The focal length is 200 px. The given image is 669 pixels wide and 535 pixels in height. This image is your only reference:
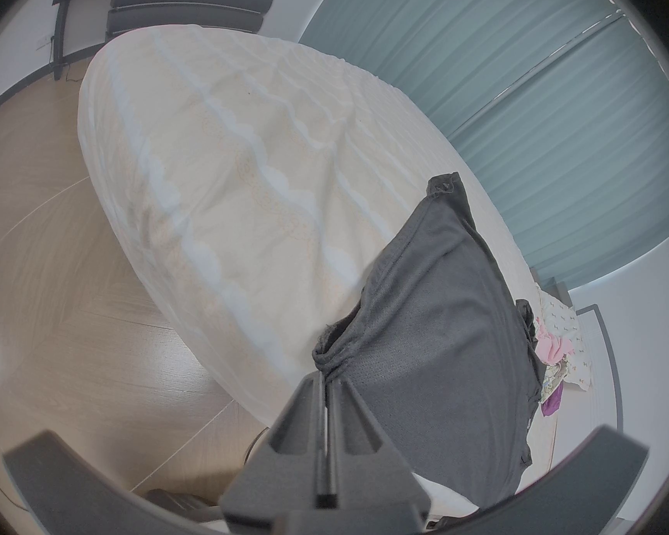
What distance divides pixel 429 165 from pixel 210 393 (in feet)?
2.343

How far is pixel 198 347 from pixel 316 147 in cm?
22.1

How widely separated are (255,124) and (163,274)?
14.8 centimetres

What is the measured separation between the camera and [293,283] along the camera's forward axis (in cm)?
11.7

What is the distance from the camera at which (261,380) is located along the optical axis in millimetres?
115

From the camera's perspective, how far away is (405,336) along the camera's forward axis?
14.6 centimetres

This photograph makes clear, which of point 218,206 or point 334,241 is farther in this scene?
point 334,241

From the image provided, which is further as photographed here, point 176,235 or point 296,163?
point 296,163

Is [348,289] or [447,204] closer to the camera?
[348,289]

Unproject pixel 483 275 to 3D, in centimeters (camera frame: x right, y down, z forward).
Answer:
(24.6, 1.2, 28.8)

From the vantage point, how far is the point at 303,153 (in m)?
0.166

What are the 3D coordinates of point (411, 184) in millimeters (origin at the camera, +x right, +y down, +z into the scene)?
(115, -123, 279)

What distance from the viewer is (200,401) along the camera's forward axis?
343 millimetres

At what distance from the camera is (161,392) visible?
303 mm

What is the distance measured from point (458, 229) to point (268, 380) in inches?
12.37

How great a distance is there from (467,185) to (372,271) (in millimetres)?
726

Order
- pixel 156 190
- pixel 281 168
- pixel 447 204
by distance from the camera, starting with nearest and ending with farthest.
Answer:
pixel 156 190
pixel 281 168
pixel 447 204

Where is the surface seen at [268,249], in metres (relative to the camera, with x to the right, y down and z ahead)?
(-0.039, -0.011, 0.116)

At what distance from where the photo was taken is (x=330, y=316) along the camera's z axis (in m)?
0.122

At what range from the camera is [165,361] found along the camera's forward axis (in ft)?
1.103

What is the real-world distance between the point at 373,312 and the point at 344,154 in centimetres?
17.4

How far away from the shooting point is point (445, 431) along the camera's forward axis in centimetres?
13.6

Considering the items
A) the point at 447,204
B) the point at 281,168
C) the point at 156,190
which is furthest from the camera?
the point at 447,204
